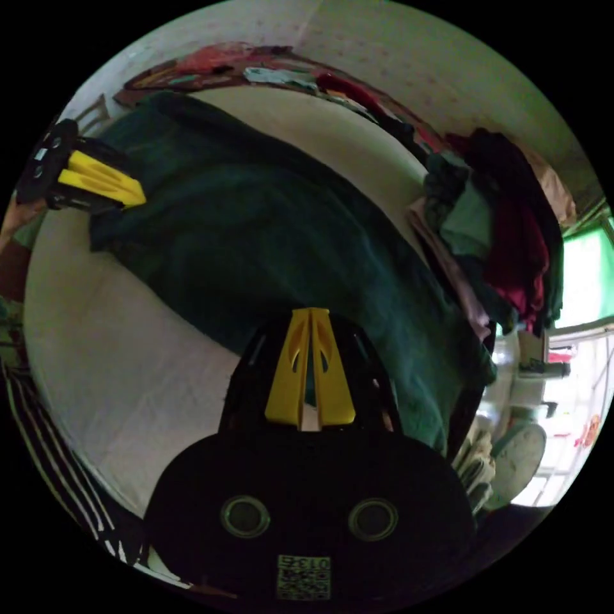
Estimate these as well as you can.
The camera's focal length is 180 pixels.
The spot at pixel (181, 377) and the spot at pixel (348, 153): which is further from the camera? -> The spot at pixel (348, 153).
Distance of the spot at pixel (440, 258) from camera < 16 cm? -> No.
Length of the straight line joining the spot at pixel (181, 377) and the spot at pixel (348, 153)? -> About 49.4 cm.
